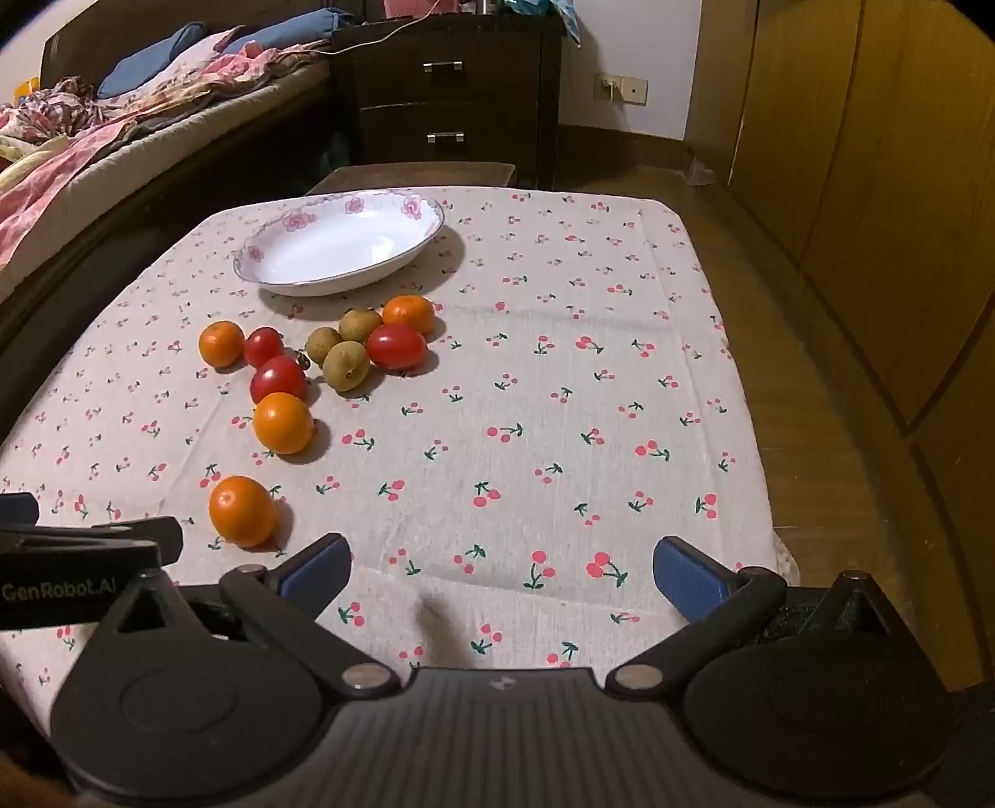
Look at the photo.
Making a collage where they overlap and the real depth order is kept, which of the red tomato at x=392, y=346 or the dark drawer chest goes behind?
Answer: The dark drawer chest.
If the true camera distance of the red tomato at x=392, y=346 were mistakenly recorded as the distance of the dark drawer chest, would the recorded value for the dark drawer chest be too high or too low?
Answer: Too low.
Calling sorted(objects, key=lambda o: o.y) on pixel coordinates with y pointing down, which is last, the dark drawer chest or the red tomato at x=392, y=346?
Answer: The red tomato.
